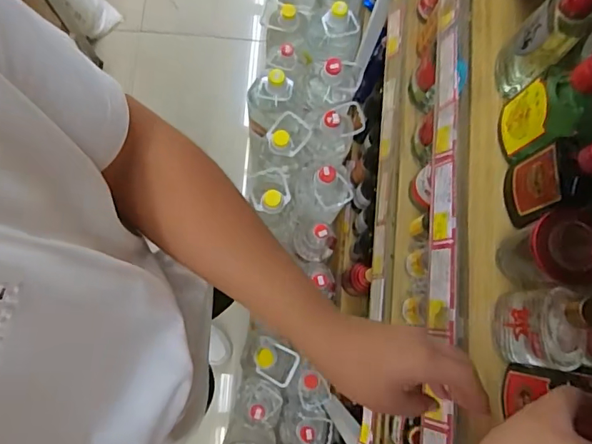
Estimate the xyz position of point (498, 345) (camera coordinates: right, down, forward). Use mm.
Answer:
(202, 124, 494)

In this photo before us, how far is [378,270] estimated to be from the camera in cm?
82.9

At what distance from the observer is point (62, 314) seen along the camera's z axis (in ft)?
0.891

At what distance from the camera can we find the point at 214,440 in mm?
1268

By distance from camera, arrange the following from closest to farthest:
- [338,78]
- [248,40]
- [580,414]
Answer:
[580,414]
[338,78]
[248,40]

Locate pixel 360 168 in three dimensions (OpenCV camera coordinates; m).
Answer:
(0.185, -0.156, 1.387)

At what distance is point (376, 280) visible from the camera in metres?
0.823

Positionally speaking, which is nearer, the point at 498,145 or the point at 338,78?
the point at 498,145

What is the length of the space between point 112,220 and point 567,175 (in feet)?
1.262

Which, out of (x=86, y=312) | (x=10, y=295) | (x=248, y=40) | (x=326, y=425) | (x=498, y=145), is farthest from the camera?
(x=248, y=40)

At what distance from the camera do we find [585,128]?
45.0cm

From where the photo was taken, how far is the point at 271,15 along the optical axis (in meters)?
1.426

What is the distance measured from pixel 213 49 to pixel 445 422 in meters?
1.458

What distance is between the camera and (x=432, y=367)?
1.278 feet

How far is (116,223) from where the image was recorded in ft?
1.125

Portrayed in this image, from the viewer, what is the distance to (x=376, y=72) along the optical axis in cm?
131.3

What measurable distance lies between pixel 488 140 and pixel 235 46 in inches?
49.75

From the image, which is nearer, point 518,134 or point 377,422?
point 518,134

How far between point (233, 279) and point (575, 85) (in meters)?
0.331

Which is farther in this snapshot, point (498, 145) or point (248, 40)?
point (248, 40)

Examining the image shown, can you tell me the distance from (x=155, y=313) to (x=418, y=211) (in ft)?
1.797

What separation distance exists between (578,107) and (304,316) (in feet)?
0.991

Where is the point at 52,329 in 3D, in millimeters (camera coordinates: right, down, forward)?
(-140, 62, 267)
